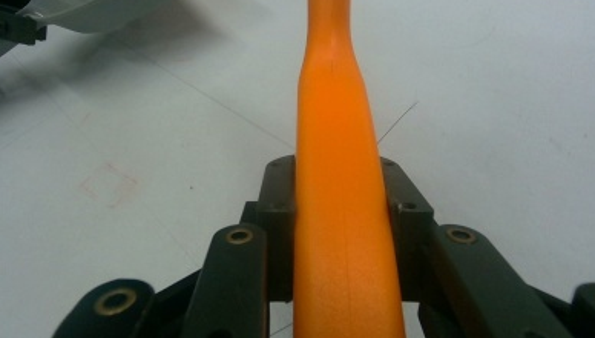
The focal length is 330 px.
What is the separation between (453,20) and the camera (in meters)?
0.264

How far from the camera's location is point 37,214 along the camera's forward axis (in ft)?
0.784

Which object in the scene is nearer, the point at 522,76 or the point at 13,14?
the point at 522,76

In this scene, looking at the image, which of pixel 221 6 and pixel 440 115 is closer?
pixel 440 115

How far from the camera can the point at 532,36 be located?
0.235 m

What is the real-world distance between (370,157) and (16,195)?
0.948 feet

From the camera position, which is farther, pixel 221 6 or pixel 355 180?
pixel 221 6

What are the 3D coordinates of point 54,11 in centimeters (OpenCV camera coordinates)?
(-21.5, -14.0, 29.3)

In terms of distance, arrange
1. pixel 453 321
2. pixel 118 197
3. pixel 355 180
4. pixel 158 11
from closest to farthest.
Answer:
pixel 453 321, pixel 355 180, pixel 118 197, pixel 158 11

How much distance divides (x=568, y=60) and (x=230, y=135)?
23.3 cm

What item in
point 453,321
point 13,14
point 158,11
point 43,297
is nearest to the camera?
point 453,321

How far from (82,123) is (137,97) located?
2.06 inches

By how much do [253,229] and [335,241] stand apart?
1.8cm

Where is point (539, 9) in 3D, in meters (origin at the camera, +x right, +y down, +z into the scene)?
(0.184, -0.121, 0.249)

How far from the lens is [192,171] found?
0.231 metres

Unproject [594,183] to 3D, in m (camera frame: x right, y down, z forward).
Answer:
(0.150, 0.007, 0.166)

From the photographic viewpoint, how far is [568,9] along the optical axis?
0.242 metres

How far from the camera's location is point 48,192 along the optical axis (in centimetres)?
25.0

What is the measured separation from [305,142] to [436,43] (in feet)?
0.685

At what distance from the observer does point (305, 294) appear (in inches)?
2.76

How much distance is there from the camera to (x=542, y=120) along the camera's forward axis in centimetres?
19.3

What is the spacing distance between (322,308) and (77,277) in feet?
0.640

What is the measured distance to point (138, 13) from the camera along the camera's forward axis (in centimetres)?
29.9
